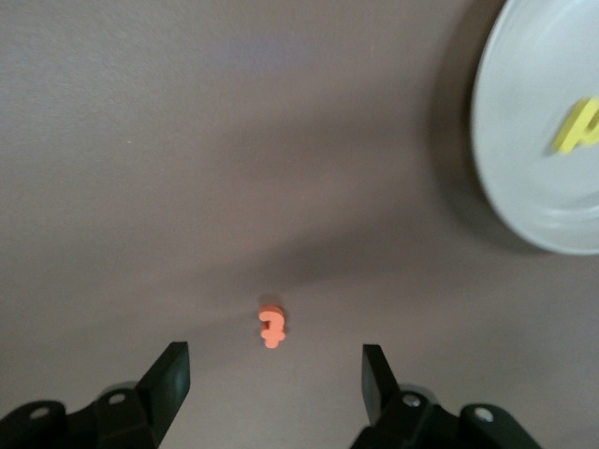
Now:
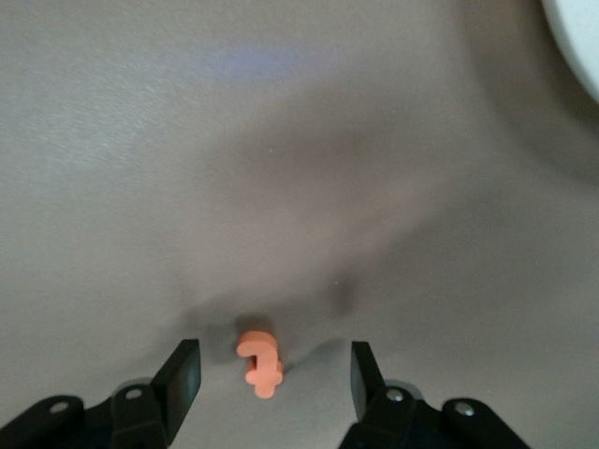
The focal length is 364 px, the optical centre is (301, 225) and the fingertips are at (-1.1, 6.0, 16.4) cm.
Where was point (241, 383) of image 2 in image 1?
[255, 336]
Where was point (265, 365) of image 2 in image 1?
[275, 326]
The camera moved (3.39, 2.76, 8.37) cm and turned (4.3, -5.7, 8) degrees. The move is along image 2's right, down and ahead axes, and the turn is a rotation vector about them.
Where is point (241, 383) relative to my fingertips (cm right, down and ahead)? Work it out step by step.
In image 1: (255, 336)
Lens distortion: small
Without the rotation = (255, 336) rotated by (-4.3, 5.7, -8) degrees = (309, 369)
Disparity in x = 309 - 241 = 68 px
Pixels from centre = 309 - 301 = 8 px
Depth = (focal length × move right - pixels from centre × move ahead) / disparity = (364 × 3.39 - 8 × 8.37) / 68 = (1233.96 - 66.96) / 68 = 1167 / 68 = 17.2 cm
Right of the camera = (x - centre x) × depth / focal length = (241 - 301) × 17.2 / 364 = -2.8 cm
Down from the camera = (y - centre y) × depth / focal length = (383 - 225) × 17.2 / 364 = 7.5 cm
Offset = (right, down, depth) - fingertips = (-2.8, 7.5, 17.2) - (-1.1, 6.0, 16.4) = (-1.7, 1.5, 0.8) cm
Would the fingertips close on that exact spot? maybe
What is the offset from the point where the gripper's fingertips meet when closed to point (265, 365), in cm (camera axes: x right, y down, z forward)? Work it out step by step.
In image 1: (275, 326)
Lens distortion: small
Without the rotation = (275, 326) rotated by (-4.3, 5.7, -8) degrees = (328, 356)
Disparity in x = 328 - 265 = 63 px
Pixels from centre = 328 - 301 = 27 px
Depth = (focal length × move right - pixels from centre × move ahead) / disparity = (364 × 3.39 - 27 × 8.37) / 63 = (1233.96 - 225.99) / 63 = 1007.97 / 63 = 16.0 cm
Right of the camera = (x - centre x) × depth / focal length = (265 - 301) × 16.0 / 364 = -1.6 cm
Down from the camera = (y - centre y) × depth / focal length = (365 - 225) × 16.0 / 364 = 6.2 cm
Offset = (right, down, depth) - fingertips = (-1.6, 6.2, 16.0) - (-1.1, 6.0, 16.4) = (-0.5, 0.2, -0.4) cm
Would the fingertips close on that exact spot? yes
